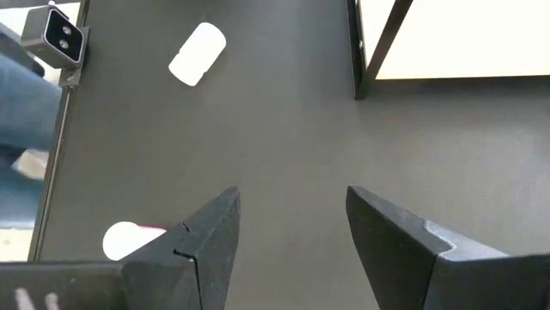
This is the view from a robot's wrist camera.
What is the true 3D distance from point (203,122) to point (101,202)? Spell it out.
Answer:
Five inches
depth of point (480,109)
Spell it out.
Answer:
Eleven inches
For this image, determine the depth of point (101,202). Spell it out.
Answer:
Eleven inches
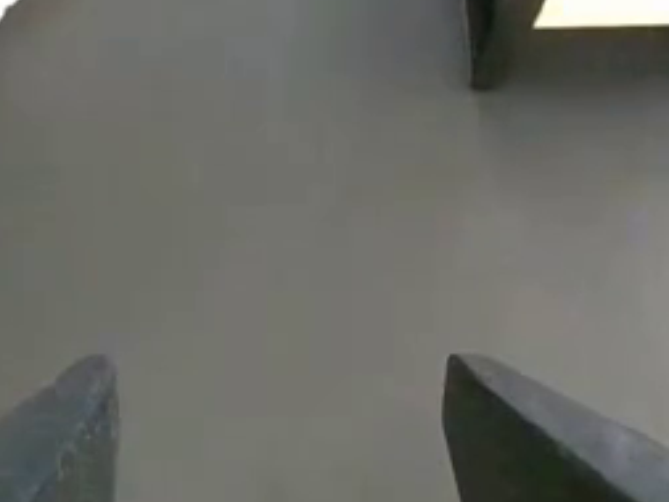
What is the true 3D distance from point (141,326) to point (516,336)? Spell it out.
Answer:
Five inches
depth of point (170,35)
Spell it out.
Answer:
Twelve inches
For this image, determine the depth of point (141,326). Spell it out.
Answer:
Ten inches
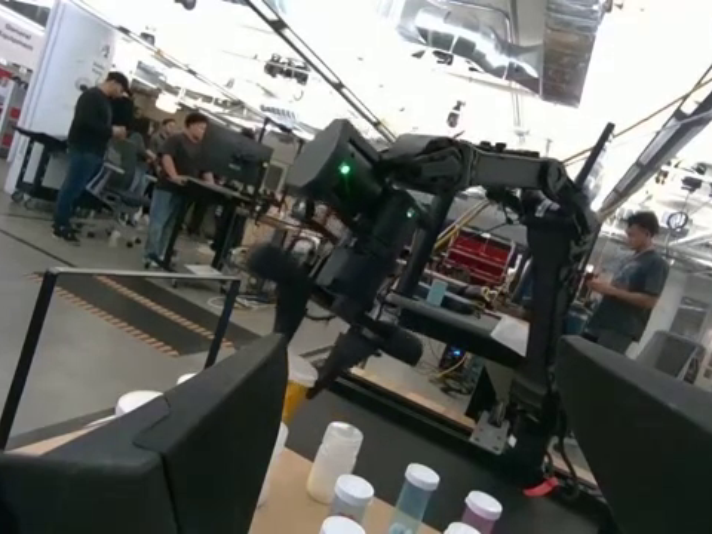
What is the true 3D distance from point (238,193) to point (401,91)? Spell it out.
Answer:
Seventy-three inches
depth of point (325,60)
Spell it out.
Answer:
One hundred sixty-six inches
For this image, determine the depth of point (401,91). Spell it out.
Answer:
One hundred seventy-one inches
